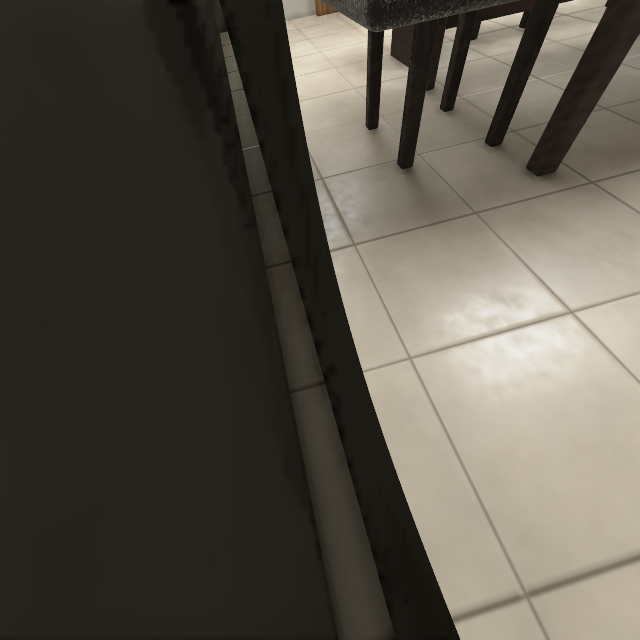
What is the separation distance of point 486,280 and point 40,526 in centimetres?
83.6

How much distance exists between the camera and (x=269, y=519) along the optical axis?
0.240m

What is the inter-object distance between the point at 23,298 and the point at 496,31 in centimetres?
283.5

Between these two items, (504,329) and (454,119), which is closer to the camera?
(504,329)

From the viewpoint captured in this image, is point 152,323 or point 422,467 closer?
point 152,323

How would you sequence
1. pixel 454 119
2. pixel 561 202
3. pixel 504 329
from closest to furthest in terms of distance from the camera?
pixel 504 329 → pixel 561 202 → pixel 454 119

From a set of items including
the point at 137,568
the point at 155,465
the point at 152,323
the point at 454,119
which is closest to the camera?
the point at 137,568

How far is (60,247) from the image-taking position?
97 mm

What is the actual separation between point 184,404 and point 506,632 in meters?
0.566

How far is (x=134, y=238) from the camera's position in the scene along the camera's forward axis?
0.482 ft

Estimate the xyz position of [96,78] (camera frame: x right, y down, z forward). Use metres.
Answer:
(-0.124, -0.134, 0.153)

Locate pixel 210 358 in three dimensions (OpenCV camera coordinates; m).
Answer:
(-0.082, 0.029, 0.206)

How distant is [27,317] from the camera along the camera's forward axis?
0.079 metres

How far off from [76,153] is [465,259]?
82.8 cm

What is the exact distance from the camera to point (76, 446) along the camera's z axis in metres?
0.083

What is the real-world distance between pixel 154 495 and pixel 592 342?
819 mm

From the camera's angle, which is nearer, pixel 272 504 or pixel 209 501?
pixel 209 501

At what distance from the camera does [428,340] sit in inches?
25.25

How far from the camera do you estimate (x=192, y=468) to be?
14.2 centimetres

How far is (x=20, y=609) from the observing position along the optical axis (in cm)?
6.0

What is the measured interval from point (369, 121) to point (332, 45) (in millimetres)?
1422

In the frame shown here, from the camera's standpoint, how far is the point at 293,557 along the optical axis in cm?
28.2

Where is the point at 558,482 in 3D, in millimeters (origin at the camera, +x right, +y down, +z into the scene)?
(408, 278, 470)
